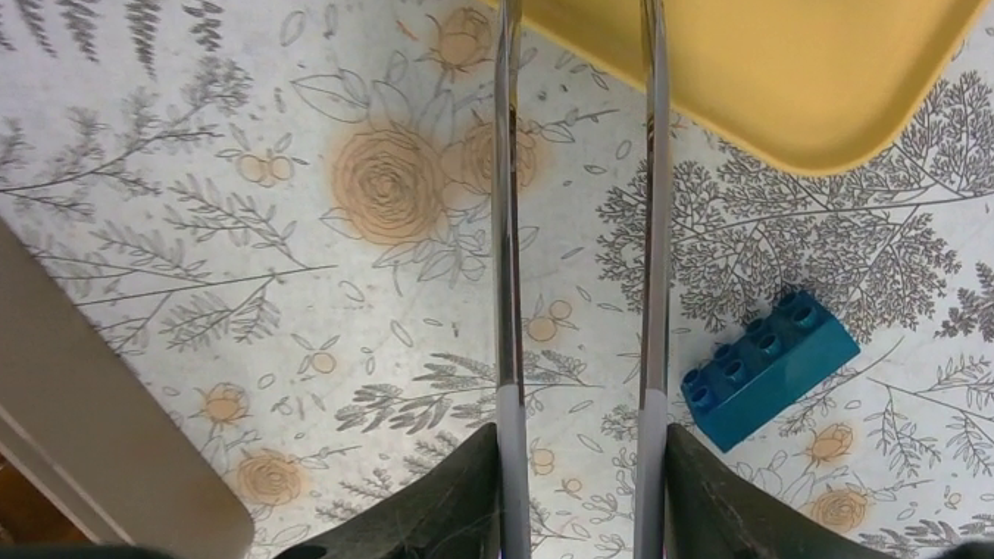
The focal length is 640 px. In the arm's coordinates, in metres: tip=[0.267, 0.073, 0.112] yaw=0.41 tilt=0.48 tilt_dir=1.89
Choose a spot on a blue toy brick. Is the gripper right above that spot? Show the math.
Blue toy brick: at (793, 347)
Going straight down, the gripper lands at: (571, 297)
Offset right in the picture: about 0.079 m
Offset up in the picture: about -0.011 m
Picture right, in the arm's axes = (cos(yaw), sin(yaw)) = (cos(0.41), sin(0.41)) = (0.917, 0.399)
Picture up, in the arm's axes = (-sin(yaw), cos(yaw)) = (-0.399, 0.917)
Move = offset right * picture right + offset up * picture up = 0.079 * (0.917, 0.399) + (-0.011) * (-0.399, 0.917) = (0.077, 0.021) m
New position = tip + move = (0.267, 0.073) + (0.077, 0.021) = (0.344, 0.094) m
Distance to move = sqrt(0.077^2 + 0.021^2) = 0.080 m
Lined up (within 0.02 m)? 0.080 >= 0.02, so no
